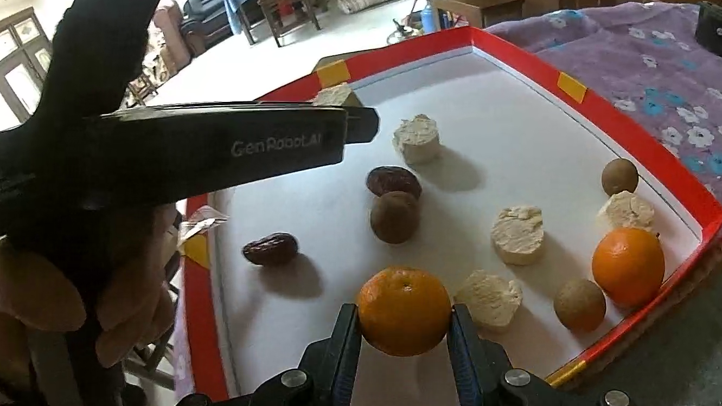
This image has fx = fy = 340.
**Question:** How far would I have to move to get from the tray @ 661,165 to the orange @ 404,311 in a straight line?
**Answer:** Just about 16.8 cm.

**Question:** Is the orange @ 404,311 small enough across to fit a 4.5 cm opening? (Y/N)
**Answer:** Y

**Question:** Which sits in front relative to the camera, the tray @ 661,165 or the orange @ 404,311?
**Answer:** The orange is in front.

